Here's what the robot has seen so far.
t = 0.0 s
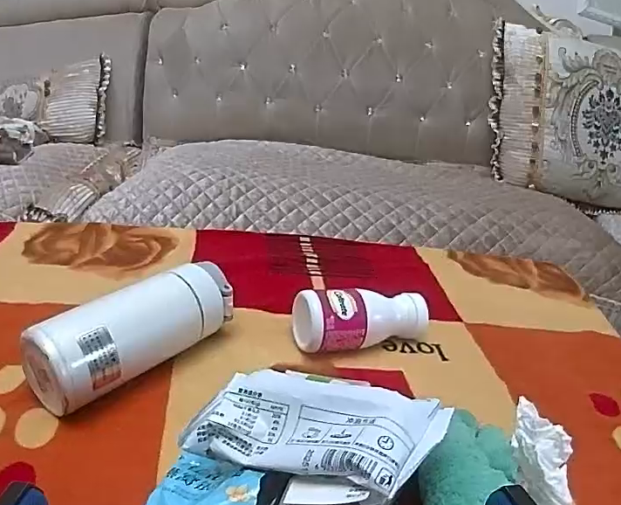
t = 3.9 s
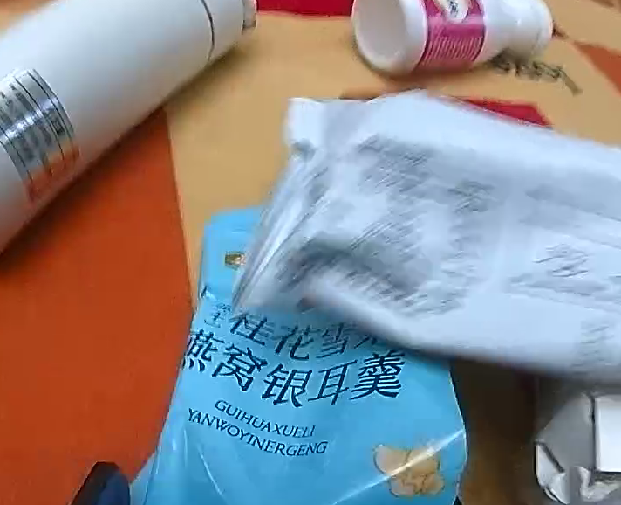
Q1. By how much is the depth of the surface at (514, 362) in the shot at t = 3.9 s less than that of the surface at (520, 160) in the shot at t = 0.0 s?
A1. 1.40 meters.

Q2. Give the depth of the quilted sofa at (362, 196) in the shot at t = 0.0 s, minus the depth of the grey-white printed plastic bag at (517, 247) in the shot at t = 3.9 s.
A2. 1.12 meters.

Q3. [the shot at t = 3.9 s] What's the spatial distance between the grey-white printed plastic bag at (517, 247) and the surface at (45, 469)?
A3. 0.13 meters.

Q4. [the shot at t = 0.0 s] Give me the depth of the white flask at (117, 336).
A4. 0.34 meters.

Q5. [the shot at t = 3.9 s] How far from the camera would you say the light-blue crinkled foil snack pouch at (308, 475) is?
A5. 0.09 meters.

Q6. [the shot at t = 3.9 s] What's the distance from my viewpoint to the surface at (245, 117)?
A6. 0.22 meters.

